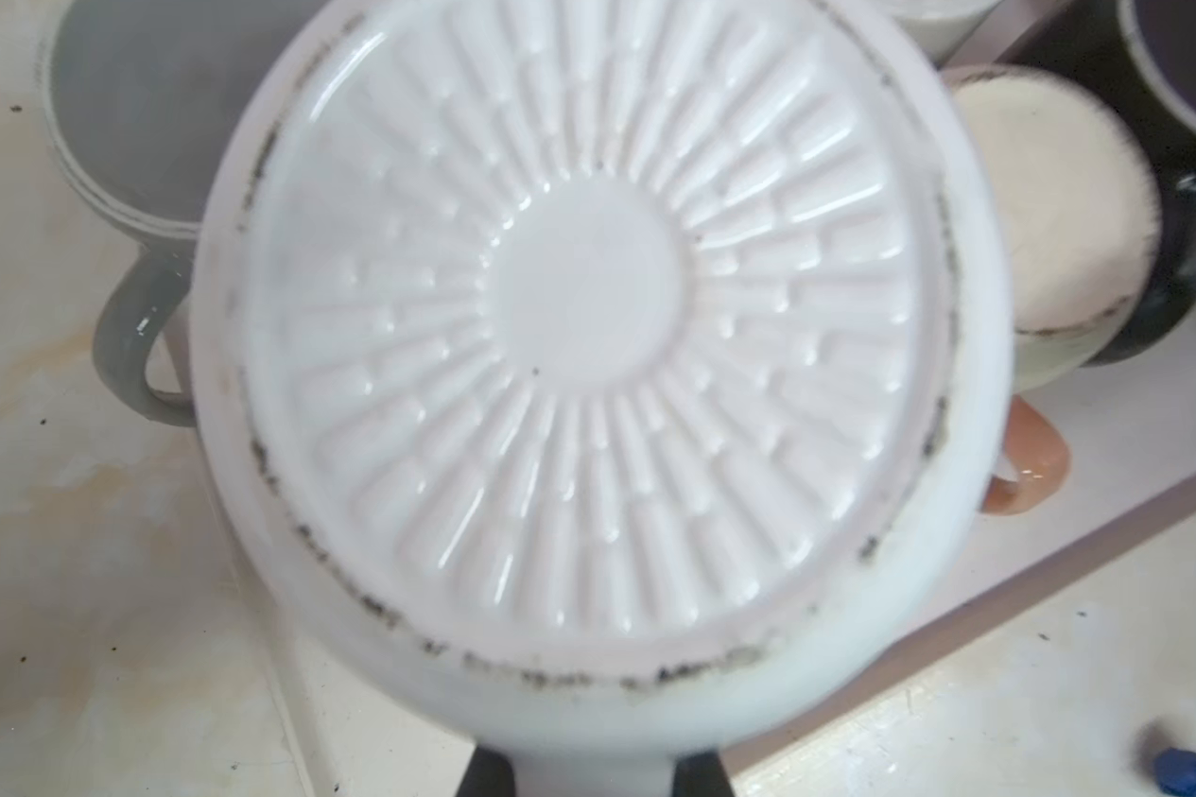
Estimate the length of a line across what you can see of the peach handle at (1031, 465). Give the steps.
Real size ≈ 2.8 cm
Edge pixels: (1018, 512), (1045, 419)
Size in pixels = √((1045 − 1018)² + (512 − 419)²) = 97 px
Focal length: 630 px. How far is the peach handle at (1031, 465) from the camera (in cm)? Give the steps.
Distance from the camera = focal length × real size / size in pixels = 630 × 2.8 / 97 = 18.2 cm
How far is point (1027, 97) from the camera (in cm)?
16.6
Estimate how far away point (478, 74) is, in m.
0.073
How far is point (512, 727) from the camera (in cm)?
6.0
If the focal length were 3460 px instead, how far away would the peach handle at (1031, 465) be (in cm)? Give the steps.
Distance from the camera = focal length × real size / size in pixels = 3460 × 2.8 / 97 = 99.9 cm
